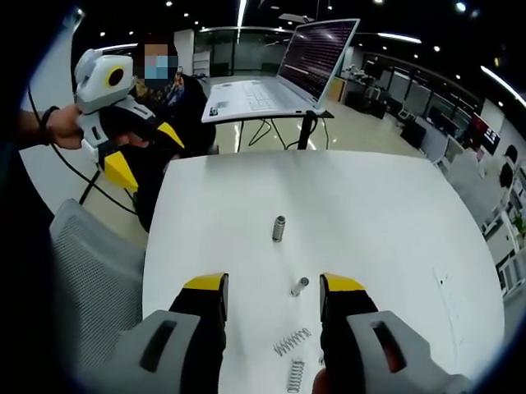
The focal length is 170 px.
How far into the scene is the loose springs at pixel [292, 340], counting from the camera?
6.9 in

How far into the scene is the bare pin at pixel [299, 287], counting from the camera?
7.5 in

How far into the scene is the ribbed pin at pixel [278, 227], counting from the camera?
9.9 in

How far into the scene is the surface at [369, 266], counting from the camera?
10.1 in

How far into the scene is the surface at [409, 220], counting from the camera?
13.3 in

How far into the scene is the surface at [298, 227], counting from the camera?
12.0 in

